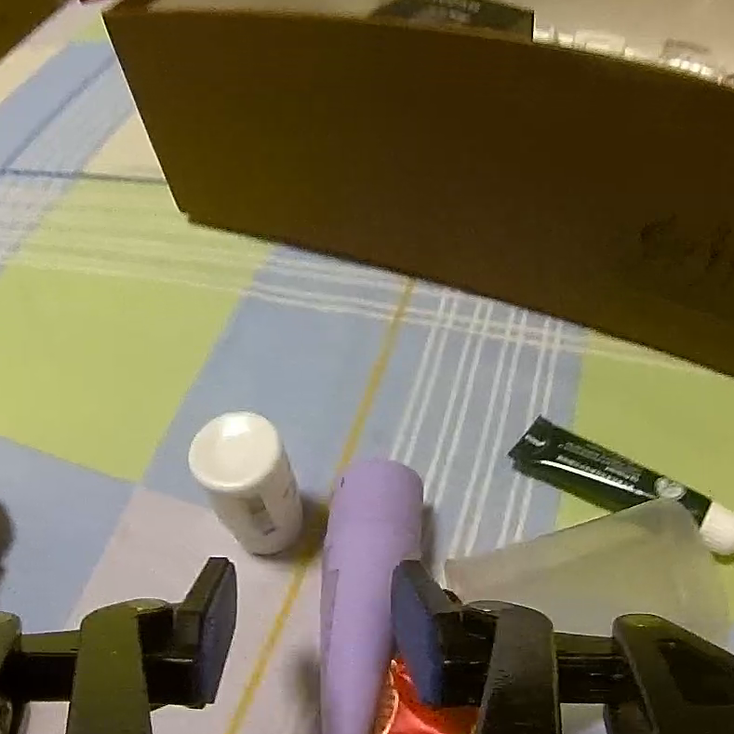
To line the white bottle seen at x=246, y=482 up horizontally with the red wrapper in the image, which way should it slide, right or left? right
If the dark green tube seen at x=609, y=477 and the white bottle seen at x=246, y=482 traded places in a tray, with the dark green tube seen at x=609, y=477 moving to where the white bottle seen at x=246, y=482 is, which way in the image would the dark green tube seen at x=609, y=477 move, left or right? left
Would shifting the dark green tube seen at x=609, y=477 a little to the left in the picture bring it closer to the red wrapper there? yes
